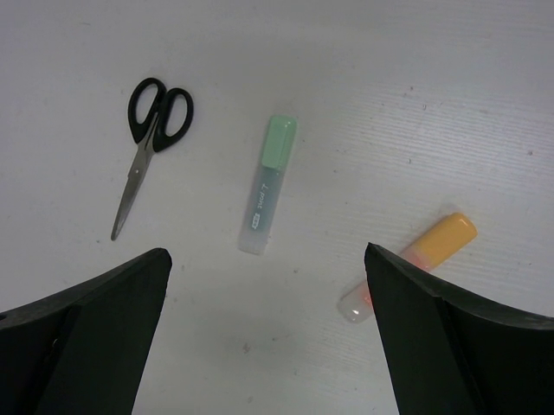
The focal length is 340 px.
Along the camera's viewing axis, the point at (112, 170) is 33 centimetres out.
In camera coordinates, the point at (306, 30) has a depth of 29 centimetres.
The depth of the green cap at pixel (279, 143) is 28 centimetres.
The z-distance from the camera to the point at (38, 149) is 35 centimetres.
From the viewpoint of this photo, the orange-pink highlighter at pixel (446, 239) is 25 centimetres away.
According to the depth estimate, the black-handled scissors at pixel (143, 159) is 32 centimetres from the camera.
